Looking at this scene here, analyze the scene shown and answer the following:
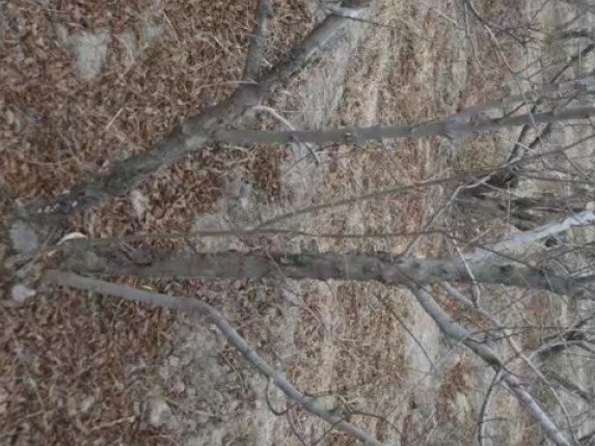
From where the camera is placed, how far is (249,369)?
436 cm

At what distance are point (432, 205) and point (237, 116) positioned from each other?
3600mm

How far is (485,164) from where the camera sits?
675 cm

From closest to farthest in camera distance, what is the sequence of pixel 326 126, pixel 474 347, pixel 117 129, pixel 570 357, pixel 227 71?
1. pixel 474 347
2. pixel 117 129
3. pixel 227 71
4. pixel 326 126
5. pixel 570 357

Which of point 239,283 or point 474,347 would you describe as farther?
point 239,283

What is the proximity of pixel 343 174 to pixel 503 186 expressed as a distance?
141 centimetres

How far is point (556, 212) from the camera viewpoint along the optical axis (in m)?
5.04

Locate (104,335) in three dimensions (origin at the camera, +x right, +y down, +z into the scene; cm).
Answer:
(-95, 56, 351)

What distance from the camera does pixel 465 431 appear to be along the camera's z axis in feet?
21.5

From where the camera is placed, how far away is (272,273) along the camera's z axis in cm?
290

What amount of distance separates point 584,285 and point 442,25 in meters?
4.65

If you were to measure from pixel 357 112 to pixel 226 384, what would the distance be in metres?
2.45

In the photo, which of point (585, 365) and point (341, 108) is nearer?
point (341, 108)

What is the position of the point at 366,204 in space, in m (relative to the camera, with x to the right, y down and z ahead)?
(0.55, -0.15, 5.54)

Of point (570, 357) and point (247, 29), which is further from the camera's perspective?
point (570, 357)

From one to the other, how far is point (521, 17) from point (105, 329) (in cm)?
575

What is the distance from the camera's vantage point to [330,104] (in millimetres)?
5178

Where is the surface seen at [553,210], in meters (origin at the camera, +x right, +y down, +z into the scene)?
(1.83, -0.09, 4.85)

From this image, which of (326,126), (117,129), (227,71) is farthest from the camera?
(326,126)

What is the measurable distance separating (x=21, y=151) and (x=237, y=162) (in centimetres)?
145

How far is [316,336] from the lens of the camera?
5.05 meters

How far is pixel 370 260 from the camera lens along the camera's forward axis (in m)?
2.71

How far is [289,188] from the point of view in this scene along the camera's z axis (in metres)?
4.75
